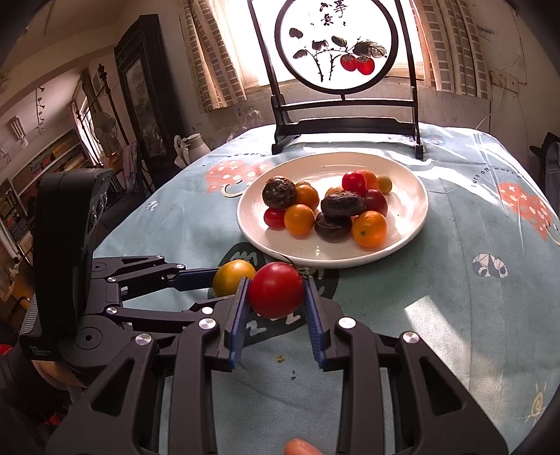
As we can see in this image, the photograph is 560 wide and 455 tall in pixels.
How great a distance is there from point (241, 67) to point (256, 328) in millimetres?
1360

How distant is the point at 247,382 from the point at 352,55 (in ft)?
1.84

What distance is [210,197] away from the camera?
15.73 inches

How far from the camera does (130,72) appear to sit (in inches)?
43.25

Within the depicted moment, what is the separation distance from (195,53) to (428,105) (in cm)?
124.9

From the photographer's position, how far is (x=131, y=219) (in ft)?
1.38

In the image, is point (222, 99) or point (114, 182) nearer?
point (222, 99)

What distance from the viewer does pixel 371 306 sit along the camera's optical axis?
0.17 meters

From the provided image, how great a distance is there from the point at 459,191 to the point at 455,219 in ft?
0.23

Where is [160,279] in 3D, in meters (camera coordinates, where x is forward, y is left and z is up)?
(0.153, 0.095, -0.041)

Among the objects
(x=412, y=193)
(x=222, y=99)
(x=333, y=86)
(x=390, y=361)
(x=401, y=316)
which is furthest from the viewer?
(x=222, y=99)

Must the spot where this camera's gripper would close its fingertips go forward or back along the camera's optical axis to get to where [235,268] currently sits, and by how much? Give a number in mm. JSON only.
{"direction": "forward", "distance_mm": 37}

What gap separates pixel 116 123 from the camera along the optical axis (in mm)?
1521

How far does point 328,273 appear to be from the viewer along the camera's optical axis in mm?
201

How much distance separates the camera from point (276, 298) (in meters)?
0.11

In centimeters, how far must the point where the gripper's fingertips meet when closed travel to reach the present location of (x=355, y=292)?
9.2

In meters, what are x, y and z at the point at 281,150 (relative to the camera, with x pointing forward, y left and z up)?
(0.525, -0.009, 0.199)

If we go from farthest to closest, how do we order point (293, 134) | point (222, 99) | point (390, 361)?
point (222, 99) > point (293, 134) > point (390, 361)

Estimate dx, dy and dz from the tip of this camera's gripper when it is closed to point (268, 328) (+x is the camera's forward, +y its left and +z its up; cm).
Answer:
(5.5, 0.9, -5.6)

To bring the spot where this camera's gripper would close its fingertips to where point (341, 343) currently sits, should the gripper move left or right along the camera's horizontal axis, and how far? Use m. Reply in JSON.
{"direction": "right", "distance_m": 0.023}

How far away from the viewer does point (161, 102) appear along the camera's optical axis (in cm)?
121.3

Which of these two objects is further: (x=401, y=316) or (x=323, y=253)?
(x=323, y=253)

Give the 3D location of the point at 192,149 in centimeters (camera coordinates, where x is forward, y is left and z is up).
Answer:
(101.7, 44.6, 41.6)

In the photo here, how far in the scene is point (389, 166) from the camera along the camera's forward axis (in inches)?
11.76

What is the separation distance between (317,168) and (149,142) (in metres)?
1.75

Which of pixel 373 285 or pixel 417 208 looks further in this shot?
pixel 417 208

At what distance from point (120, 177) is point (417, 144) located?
311.5 centimetres
